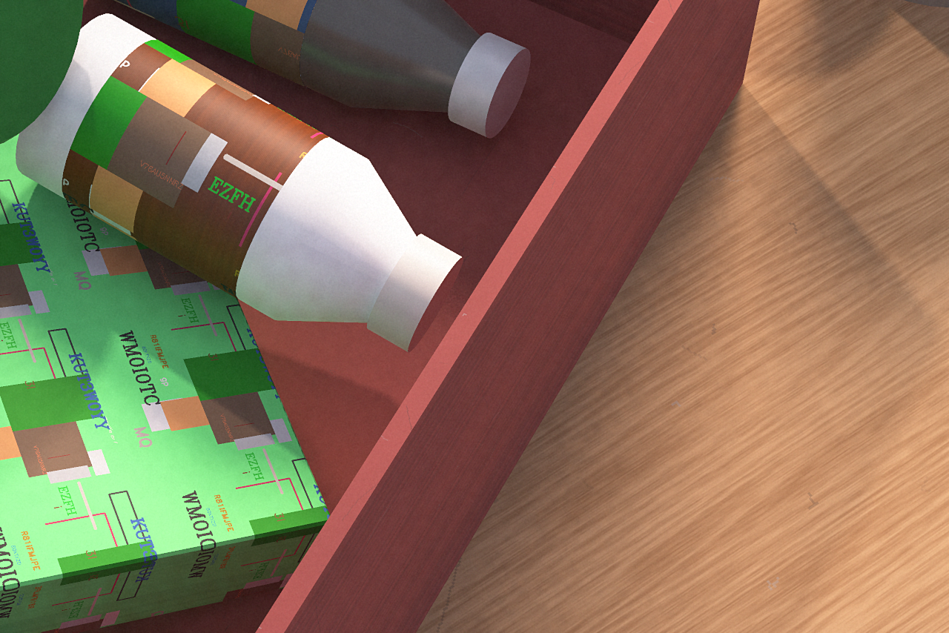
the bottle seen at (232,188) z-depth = 53.4 centimeters
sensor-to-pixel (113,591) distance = 52.2 centimeters
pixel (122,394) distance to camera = 54.2 centimeters
